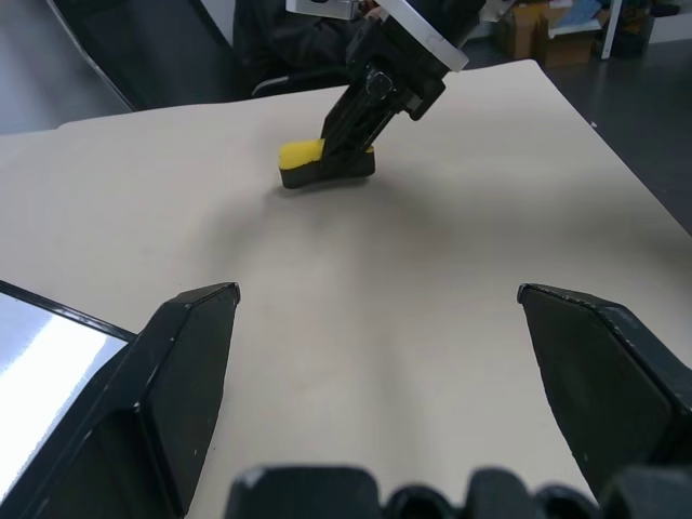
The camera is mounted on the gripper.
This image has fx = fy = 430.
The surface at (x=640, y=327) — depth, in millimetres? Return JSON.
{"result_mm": 70}
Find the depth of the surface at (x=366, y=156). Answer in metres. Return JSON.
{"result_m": 0.295}
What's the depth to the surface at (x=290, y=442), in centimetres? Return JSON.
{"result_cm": 17.6}
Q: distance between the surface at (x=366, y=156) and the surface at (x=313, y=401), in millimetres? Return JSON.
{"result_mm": 174}
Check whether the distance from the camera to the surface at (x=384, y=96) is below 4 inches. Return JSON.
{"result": false}
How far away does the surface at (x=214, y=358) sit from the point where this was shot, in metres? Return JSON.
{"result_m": 0.084}
